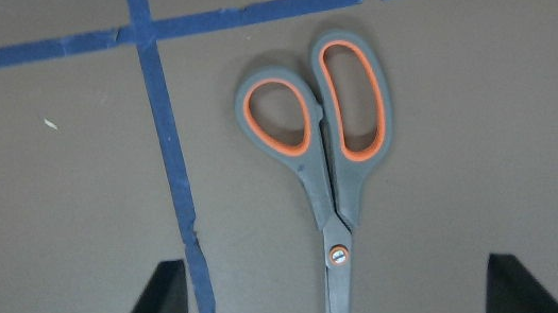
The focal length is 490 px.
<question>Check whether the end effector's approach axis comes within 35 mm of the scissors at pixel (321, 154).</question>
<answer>yes</answer>
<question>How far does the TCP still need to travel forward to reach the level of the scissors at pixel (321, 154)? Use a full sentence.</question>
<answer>Ignoring sideways offset, the scissors at pixel (321, 154) are ahead of the fingertips along the approach axis by 98 mm.</answer>
